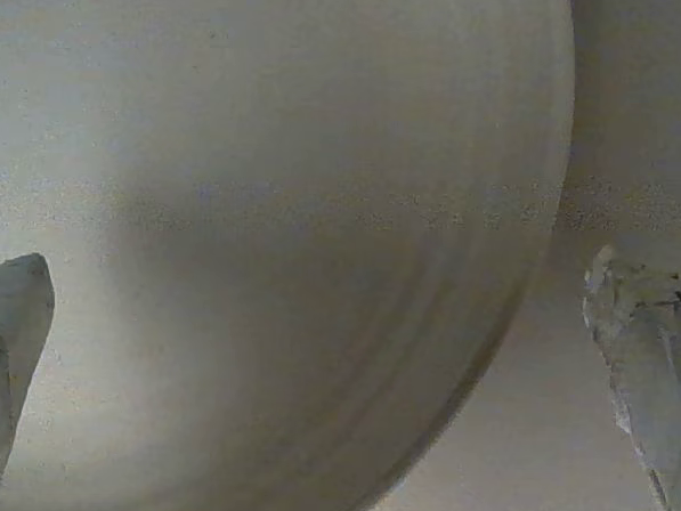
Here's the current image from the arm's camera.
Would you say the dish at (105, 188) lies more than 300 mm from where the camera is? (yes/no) No.
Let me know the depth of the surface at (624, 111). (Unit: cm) 15.2 cm.
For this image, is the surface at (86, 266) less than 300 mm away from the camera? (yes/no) Yes.
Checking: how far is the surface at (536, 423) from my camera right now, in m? 0.139 m.
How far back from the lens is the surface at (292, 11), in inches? 6.3 in.
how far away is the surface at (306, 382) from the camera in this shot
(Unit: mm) 142 mm.
